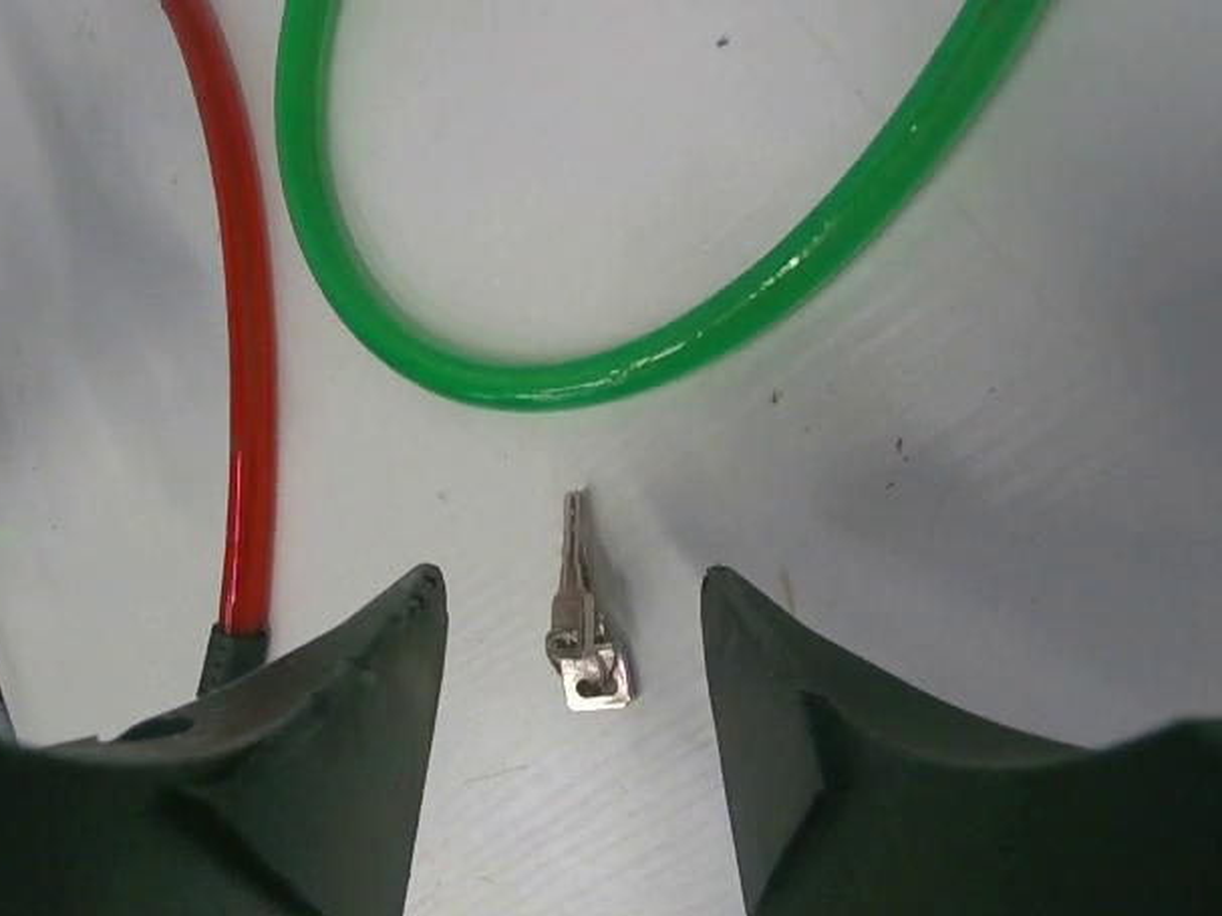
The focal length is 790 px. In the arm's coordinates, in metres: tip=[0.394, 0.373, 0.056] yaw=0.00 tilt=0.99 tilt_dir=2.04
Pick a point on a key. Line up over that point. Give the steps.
Key: at (584, 629)
Where the gripper would land: (667, 560)
Gap right in the picture ≈ -0.017 m
Gap up in the picture ≈ -0.017 m
Picture right, in the arm's axes = (cos(yaw), sin(yaw)) = (cos(0.00), sin(0.00)) = (1.000, 0.000)
Picture up, in the arm's axes = (-sin(yaw), cos(yaw)) = (0.000, 1.000)
Move = gap right * picture right + gap up * picture up = -0.017 * (1.000, 0.000) + (-0.017) * (0.000, 1.000) = (-0.017, -0.017) m
Goal = tip + move = (0.394, 0.373) + (-0.017, -0.017) = (0.377, 0.356) m
Distance to move = sqrt((-0.017)^2 + (-0.017)^2) = 0.024 m
Lined up before moving (within 0.02 m)? 0.024 >= 0.02, so no
